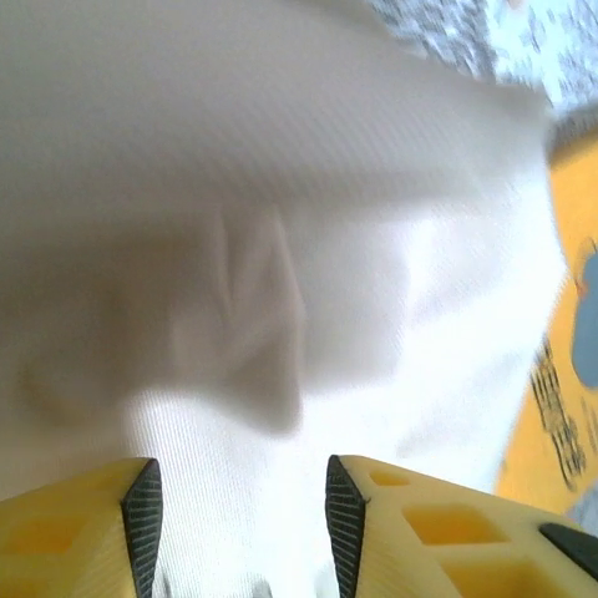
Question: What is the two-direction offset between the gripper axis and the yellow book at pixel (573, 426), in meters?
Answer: right by 0.139 m / down by 0.063 m

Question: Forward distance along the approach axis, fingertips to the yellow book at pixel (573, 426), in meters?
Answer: 0.088 m

